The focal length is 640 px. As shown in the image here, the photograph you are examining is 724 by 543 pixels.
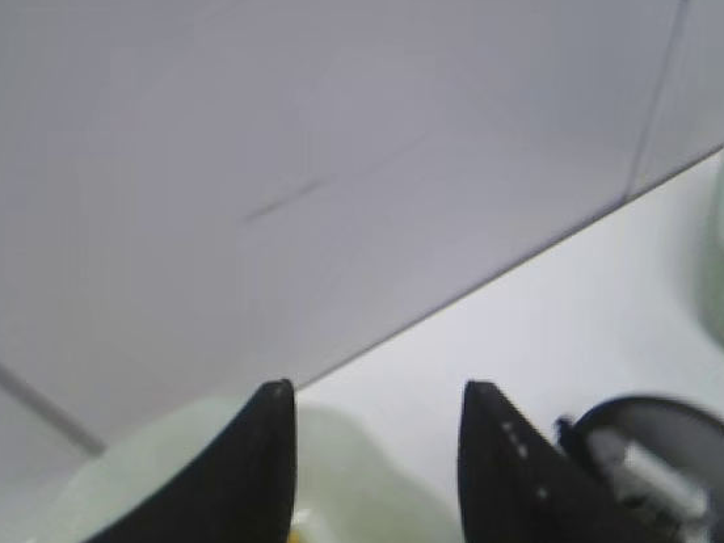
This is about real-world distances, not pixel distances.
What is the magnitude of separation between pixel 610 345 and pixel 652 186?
151 mm

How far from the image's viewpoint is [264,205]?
0.282 metres

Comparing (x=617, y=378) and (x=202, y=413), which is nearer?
(x=202, y=413)

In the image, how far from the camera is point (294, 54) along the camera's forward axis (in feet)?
0.782

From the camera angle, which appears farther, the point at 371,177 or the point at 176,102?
the point at 371,177

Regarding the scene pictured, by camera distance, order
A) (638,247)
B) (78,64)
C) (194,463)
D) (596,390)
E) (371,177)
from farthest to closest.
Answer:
(638,247)
(596,390)
(371,177)
(78,64)
(194,463)

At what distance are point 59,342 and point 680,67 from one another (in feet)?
1.250

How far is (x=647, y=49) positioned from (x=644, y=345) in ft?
0.580

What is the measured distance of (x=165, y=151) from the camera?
0.778 ft

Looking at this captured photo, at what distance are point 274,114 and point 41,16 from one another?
0.090 m

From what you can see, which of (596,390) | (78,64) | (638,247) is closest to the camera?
(78,64)

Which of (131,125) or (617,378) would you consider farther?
(617,378)

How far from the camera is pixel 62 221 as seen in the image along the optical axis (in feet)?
0.769

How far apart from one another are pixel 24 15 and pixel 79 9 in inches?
0.58

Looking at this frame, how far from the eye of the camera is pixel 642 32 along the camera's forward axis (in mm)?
351

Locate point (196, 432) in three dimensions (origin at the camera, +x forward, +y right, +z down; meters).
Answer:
(0.342, -0.087, 0.084)

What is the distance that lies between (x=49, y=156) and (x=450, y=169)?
196mm

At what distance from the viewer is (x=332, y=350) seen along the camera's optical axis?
0.403 m

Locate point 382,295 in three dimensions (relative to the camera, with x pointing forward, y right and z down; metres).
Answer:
(0.390, 0.012, 0.015)

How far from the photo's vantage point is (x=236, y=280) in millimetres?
307

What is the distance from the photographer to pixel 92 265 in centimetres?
25.6

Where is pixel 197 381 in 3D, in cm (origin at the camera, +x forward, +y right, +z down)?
(34.8, -8.8, 5.9)

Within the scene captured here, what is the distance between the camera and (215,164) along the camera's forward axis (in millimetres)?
254
